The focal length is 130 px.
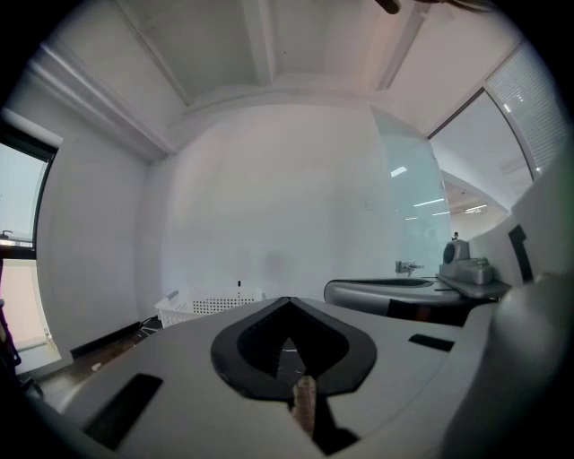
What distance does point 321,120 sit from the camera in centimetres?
104.0

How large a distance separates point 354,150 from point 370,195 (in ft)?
1.41

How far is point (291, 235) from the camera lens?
96.3cm

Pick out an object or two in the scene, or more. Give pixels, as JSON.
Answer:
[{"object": "basket", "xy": [207, 307]}]

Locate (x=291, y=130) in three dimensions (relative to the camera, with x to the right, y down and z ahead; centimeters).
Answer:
(3.9, -87.3, 103.7)

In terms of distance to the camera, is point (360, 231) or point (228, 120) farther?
point (228, 120)

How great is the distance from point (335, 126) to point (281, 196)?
0.86 meters

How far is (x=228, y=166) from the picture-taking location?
3.373 ft

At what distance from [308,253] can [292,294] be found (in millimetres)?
320

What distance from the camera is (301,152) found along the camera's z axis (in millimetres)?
1014

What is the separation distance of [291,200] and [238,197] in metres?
0.42

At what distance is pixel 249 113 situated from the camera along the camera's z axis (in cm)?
107.8

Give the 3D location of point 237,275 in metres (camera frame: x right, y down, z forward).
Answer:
(-0.282, 0.260, 0.713)

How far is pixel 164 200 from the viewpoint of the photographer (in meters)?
1.03

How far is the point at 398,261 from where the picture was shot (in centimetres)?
69.2

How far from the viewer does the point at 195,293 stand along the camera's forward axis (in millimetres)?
514
